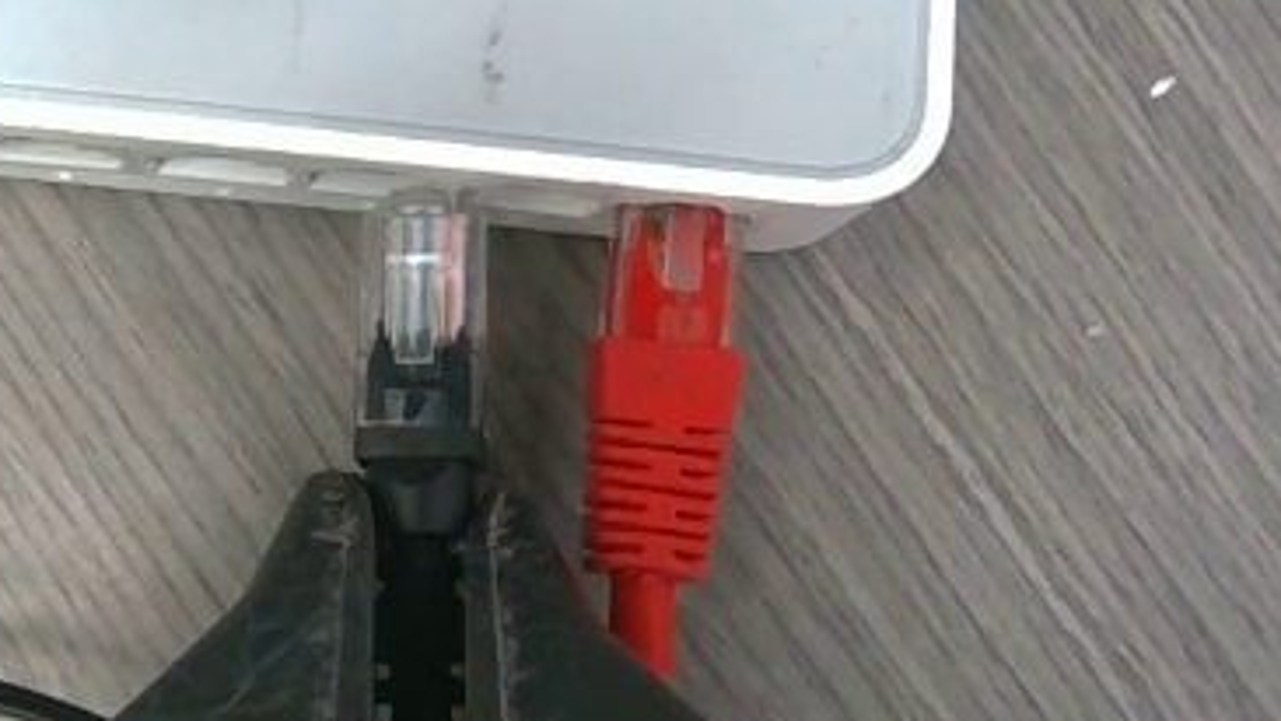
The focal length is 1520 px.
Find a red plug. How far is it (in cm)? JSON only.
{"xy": [670, 376], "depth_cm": 13.4}
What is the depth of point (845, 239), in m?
0.160
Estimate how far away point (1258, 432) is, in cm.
16.2
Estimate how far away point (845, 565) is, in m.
0.158
